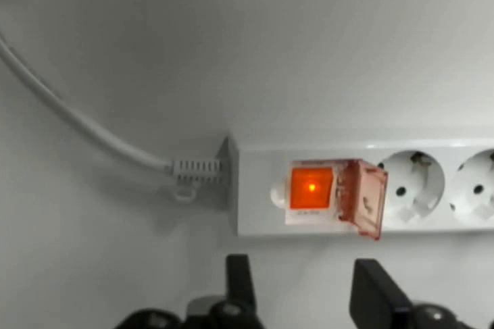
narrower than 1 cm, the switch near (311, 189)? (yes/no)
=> no
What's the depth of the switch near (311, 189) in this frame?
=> Roughly 25.7 cm.
